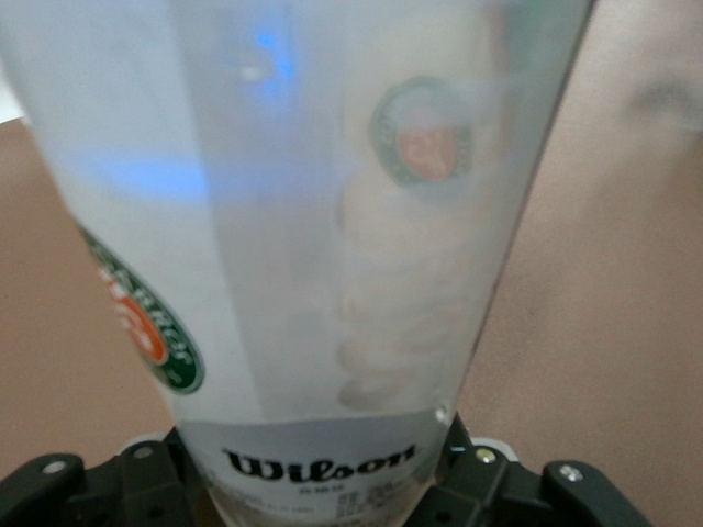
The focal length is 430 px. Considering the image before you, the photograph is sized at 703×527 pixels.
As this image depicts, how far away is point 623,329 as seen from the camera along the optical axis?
0.688 ft

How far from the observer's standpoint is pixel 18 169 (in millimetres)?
292

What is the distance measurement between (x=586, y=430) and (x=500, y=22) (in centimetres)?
16.5

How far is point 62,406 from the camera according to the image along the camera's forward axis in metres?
0.170

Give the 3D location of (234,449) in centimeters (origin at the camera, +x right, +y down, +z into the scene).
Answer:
(-2.5, 3.8, 8.9)

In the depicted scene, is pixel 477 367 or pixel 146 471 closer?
pixel 146 471

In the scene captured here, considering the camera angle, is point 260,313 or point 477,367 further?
point 477,367

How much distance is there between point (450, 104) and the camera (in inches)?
2.44

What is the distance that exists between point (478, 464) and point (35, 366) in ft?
0.614

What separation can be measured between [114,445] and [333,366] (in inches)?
5.09

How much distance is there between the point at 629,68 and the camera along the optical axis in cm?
48.7

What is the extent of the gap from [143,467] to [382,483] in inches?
2.18

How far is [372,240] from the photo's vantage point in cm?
6.6

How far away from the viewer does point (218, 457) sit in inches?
3.68

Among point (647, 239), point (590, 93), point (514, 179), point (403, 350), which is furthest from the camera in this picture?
point (590, 93)

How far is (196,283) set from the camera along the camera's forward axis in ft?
0.218

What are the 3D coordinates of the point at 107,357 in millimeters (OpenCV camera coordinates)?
(-110, 39, 187)

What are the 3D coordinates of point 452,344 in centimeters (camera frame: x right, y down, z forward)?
(2.2, 1.7, 9.5)

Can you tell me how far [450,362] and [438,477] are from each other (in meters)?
0.043

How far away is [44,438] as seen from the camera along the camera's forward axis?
0.161 meters

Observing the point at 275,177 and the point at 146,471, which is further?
the point at 146,471

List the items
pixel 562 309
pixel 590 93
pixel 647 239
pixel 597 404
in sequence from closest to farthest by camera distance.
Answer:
1. pixel 597 404
2. pixel 562 309
3. pixel 647 239
4. pixel 590 93

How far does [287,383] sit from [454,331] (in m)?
0.039
